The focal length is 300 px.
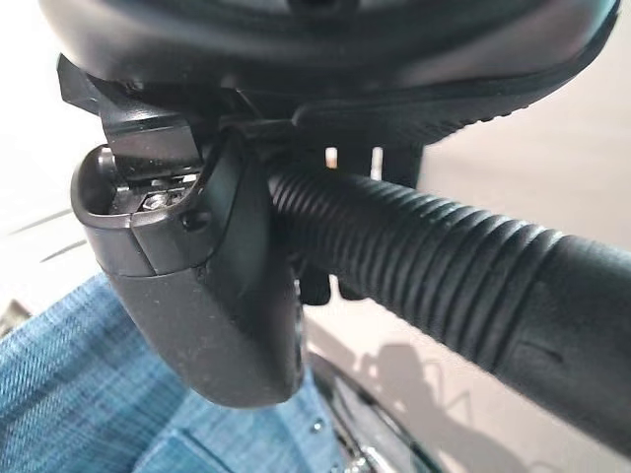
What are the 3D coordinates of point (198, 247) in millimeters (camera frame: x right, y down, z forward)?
(-24, 0, 63)

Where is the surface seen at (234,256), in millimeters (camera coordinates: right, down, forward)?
(-19, 2, 69)

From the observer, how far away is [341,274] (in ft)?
0.259

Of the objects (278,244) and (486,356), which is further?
(278,244)

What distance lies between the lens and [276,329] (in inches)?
3.39

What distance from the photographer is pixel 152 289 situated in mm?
67

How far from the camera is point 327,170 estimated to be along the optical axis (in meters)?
0.087

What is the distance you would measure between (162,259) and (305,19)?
0.053 m

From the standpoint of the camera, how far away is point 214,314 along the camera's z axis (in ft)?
0.236

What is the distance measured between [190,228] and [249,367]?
0.046 m

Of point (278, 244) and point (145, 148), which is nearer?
point (145, 148)

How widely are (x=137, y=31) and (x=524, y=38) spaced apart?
6.3cm

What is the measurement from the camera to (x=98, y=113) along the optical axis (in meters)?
0.064

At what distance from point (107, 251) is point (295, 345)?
0.060 metres

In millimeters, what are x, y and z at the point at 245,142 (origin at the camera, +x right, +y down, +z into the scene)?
(-17, -26, 74)

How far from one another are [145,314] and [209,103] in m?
0.051

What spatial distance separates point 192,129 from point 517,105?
6.8 cm

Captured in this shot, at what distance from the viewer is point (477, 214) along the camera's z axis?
0.217ft

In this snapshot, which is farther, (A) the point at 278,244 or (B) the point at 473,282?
(A) the point at 278,244

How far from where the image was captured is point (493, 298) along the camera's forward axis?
56 mm

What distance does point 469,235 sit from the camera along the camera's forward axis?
0.200 feet
